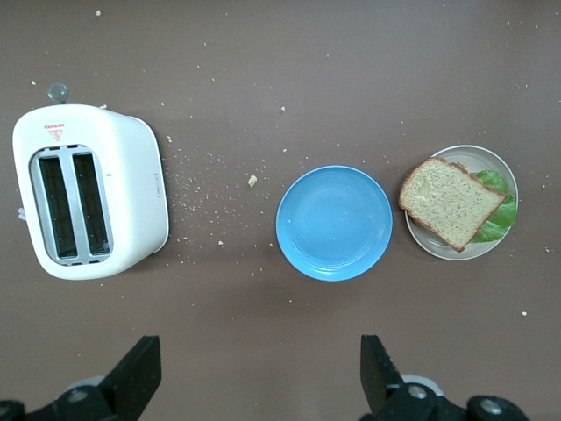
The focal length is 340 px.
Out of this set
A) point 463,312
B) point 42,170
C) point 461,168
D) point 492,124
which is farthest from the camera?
point 463,312

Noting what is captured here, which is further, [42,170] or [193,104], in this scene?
[193,104]

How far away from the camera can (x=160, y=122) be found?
1.856ft

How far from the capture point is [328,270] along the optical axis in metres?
0.596

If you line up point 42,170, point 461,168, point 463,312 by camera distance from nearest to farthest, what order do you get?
point 42,170 → point 461,168 → point 463,312

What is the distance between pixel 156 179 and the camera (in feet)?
1.743

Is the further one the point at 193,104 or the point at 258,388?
the point at 258,388

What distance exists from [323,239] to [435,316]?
0.258m

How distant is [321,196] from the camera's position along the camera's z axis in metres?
0.585

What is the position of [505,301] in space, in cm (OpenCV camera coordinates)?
(41.3, 16.2, 62.7)

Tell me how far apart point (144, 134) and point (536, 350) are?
80.0 cm

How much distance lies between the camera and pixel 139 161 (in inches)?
18.76

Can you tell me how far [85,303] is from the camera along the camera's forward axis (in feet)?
1.976

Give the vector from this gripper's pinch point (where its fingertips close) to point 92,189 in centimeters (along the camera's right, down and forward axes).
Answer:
(-23.4, -9.4, 26.7)

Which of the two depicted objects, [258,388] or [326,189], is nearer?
[326,189]

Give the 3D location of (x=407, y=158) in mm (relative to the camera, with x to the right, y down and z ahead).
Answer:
(215, -98, 590)

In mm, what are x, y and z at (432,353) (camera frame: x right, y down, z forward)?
(281, 261, 636)

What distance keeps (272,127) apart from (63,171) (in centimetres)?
31.2

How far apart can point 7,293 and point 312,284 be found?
0.540 metres

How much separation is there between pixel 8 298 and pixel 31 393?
0.604 feet

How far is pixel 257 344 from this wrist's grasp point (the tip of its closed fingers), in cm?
49.3

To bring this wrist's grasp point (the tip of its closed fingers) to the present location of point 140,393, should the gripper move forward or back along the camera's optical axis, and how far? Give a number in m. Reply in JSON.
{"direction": "back", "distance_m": 0.035}

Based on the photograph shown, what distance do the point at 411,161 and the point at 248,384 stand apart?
1.654ft

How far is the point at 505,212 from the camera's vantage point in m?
0.570

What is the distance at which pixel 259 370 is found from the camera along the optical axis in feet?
2.068

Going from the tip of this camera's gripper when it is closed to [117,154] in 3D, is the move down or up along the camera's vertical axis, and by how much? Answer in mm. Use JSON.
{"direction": "up", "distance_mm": 136}

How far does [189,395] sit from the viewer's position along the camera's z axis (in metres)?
0.633
